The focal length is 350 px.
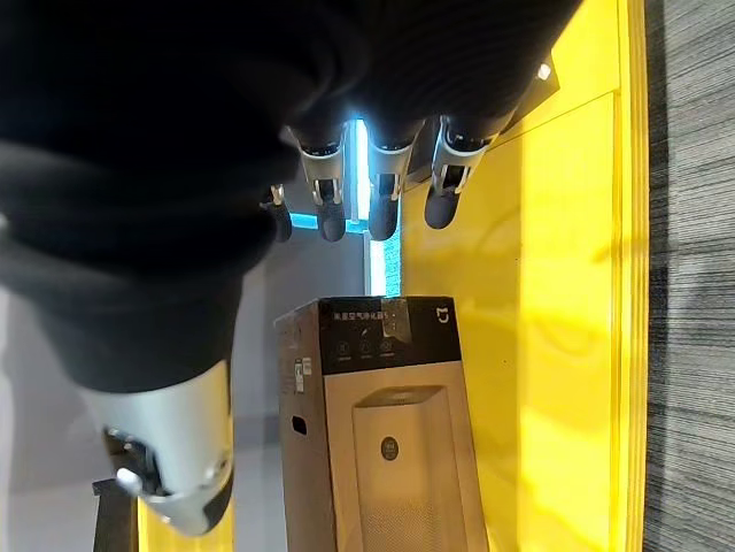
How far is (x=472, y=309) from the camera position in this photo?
21.60 inches

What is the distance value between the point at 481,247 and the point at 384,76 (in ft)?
1.66

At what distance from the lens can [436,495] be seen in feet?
1.80

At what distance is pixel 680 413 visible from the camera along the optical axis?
1.515 feet

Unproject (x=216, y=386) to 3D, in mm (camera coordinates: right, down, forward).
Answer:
(-35, 25, 88)

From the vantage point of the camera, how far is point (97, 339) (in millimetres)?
65

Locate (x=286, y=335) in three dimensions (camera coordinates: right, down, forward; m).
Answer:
(-0.123, 0.081, 0.608)

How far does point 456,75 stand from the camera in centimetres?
6.6

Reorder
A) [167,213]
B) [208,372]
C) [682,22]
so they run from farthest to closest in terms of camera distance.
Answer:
[682,22] > [208,372] > [167,213]

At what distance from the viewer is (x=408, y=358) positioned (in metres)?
0.56

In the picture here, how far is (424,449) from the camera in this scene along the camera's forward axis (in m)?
0.55

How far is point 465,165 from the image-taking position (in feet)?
0.41

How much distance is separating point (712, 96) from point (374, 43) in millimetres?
621

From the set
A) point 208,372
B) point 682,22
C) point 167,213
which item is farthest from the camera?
point 682,22

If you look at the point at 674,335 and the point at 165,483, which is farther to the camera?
the point at 674,335

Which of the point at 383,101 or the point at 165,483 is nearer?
the point at 383,101

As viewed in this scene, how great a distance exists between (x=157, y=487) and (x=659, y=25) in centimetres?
74.6

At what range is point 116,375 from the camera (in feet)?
0.23

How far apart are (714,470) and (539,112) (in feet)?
1.70

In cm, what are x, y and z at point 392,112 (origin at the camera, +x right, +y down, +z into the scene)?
(0.8, -3.9, 7.7)

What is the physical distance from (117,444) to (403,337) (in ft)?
1.63

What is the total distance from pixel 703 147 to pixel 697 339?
0.816 ft
